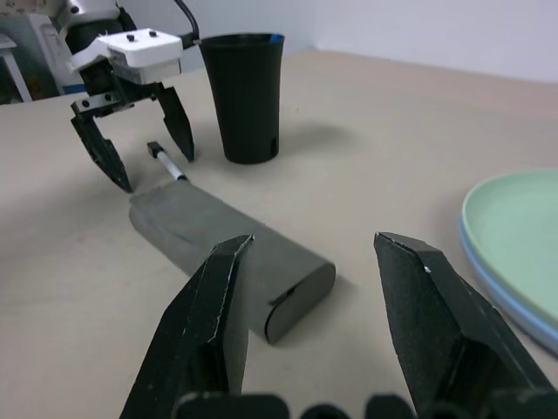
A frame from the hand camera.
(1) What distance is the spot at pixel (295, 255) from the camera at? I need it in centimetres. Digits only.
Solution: 18.4
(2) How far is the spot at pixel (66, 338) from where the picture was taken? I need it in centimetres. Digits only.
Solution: 18.2
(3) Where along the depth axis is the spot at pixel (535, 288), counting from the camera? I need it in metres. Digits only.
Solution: 0.189
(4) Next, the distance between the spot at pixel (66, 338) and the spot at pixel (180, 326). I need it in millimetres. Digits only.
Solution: 155
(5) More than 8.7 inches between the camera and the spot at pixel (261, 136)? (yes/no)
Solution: Yes.
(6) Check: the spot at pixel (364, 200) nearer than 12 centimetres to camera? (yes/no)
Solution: No.
